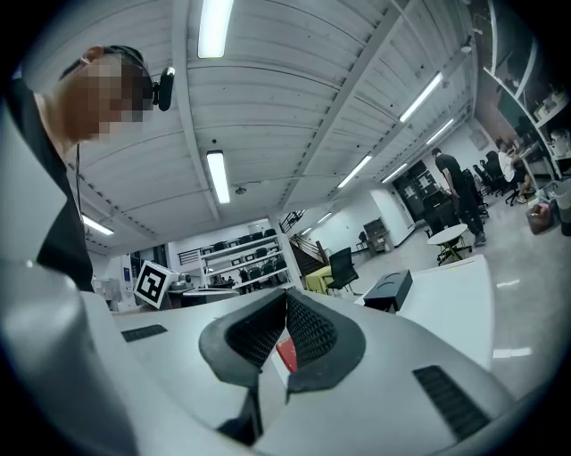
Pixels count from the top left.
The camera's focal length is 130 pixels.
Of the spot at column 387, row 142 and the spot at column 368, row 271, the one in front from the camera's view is the spot at column 387, row 142.
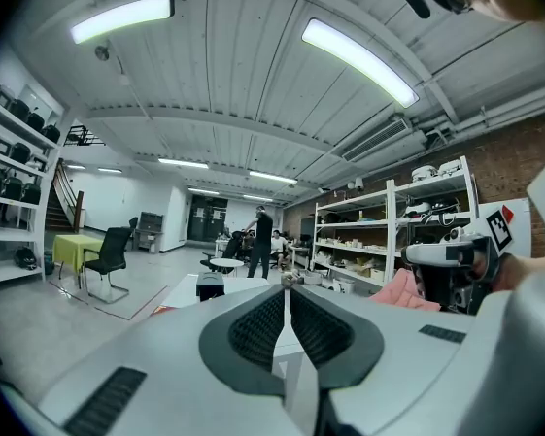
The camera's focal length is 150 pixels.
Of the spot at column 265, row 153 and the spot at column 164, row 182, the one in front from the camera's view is the spot at column 265, row 153.
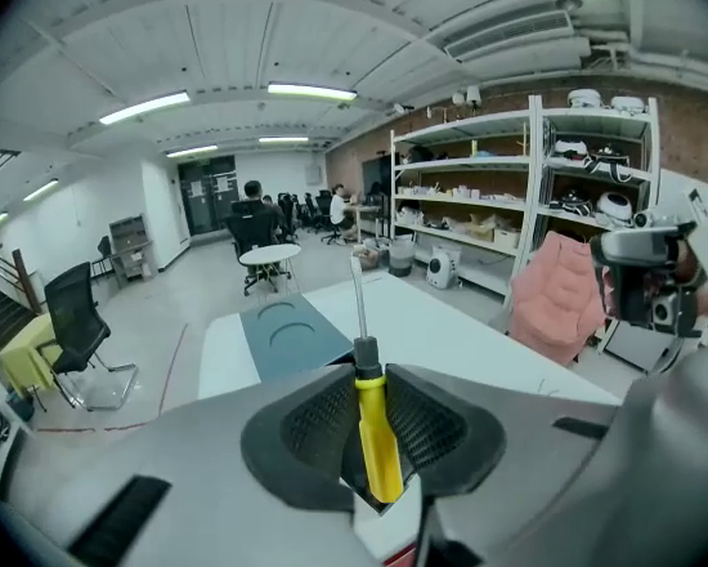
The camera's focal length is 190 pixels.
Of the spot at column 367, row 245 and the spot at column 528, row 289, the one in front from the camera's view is the spot at column 528, row 289.
